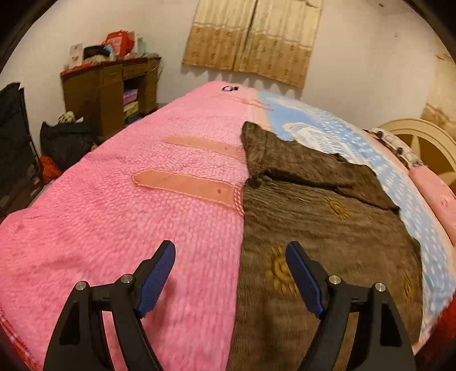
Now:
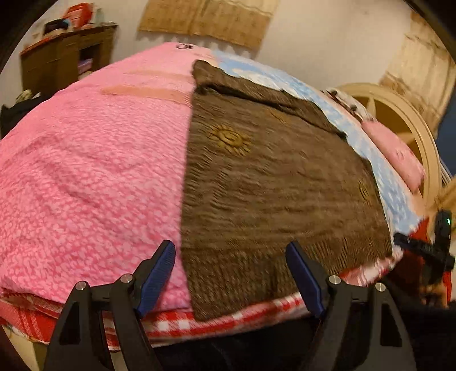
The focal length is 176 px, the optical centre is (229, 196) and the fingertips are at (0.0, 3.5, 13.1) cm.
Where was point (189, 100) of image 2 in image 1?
[240, 199]
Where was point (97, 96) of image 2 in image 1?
[127, 188]
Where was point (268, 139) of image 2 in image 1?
[326, 257]
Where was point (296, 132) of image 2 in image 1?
[354, 231]
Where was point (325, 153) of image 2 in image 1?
[379, 251]
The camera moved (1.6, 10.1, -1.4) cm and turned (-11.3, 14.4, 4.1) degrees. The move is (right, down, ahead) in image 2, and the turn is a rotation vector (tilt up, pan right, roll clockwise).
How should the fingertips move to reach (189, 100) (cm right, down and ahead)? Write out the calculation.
Same point in image 1: (240, 199)
Lens distortion: too large to triangulate
Depth by eye ≈ 21.7 cm
Right of the camera ≈ -5.6 cm
Down from the camera ≈ -13.5 cm
From the fingertips = (right, down, depth) - fingertips = (-5.6, -13.5, 21.7) - (0.0, 3.5, 13.1) = (-5.6, -17.0, 8.6) cm
Between the fingers? no
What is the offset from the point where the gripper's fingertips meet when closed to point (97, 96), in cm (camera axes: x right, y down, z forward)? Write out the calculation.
Same point in image 1: (127, 188)
Lens distortion: too large to triangulate
Depth by eye ≈ 15.9 cm
Right of the camera ≈ -18.2 cm
Down from the camera ≈ -13.6 cm
From the fingertips = (right, down, depth) - fingertips = (-18.2, -13.6, 15.9) - (0.0, 3.5, 13.1) = (-18.2, -17.1, 2.8) cm
Between the fingers? no
